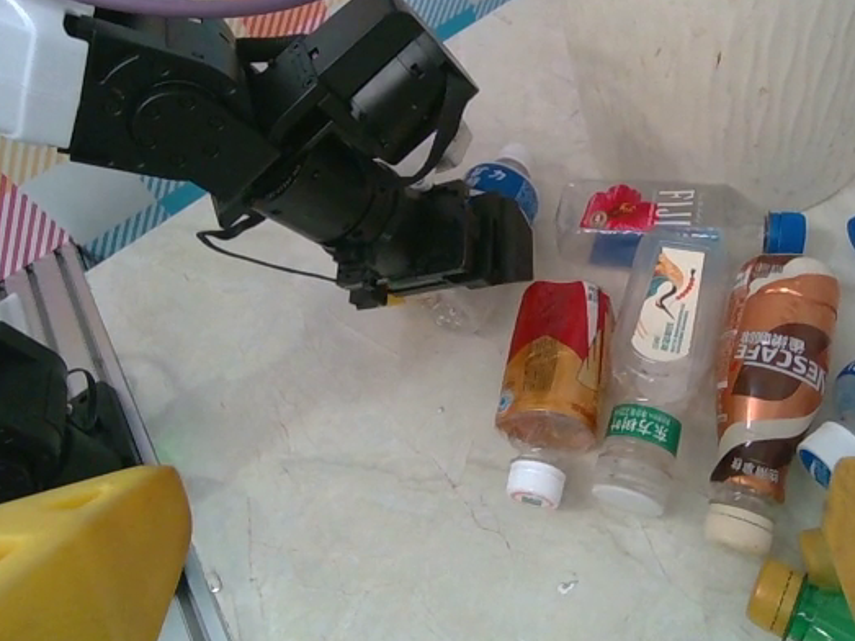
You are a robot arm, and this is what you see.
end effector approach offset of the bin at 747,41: 11.5 in
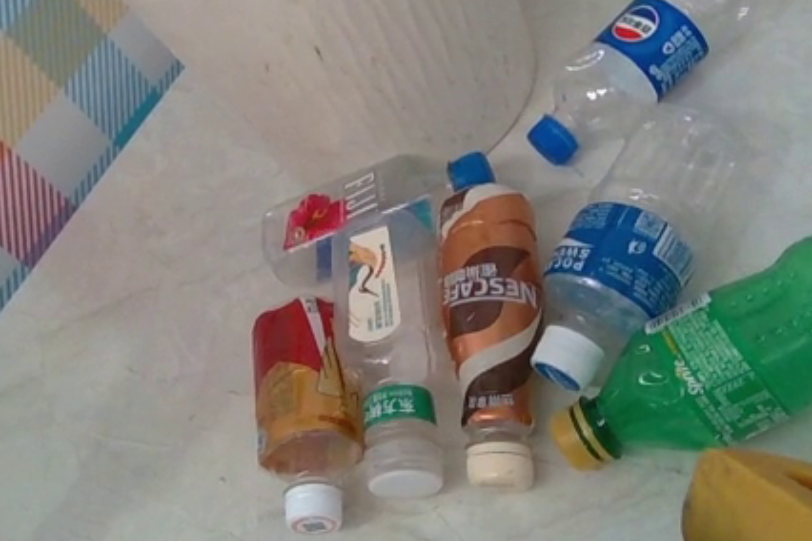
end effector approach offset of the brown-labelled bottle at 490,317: 10.2 in
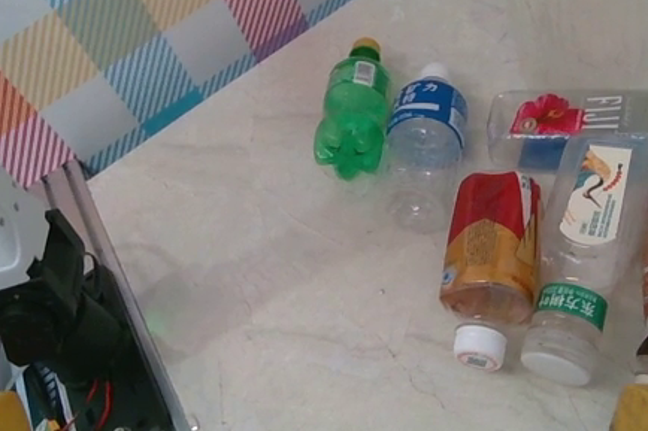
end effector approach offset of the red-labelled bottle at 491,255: 9.8 in
